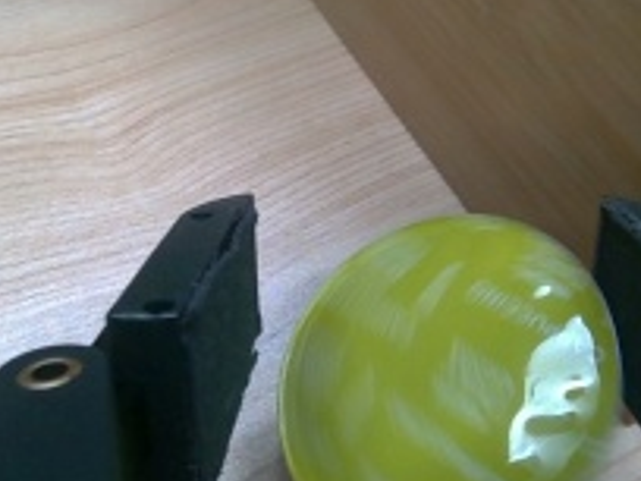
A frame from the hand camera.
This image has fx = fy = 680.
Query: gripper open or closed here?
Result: The gripper is open, with its fingers spread apart.
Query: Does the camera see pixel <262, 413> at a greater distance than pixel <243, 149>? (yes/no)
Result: No.
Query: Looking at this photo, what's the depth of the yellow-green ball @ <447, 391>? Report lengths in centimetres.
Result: 7.5
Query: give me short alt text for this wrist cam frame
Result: Shiny yellow-green round object between black gripper fingers
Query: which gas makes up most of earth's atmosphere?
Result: Nitrogen
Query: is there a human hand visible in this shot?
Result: No, no hand visible
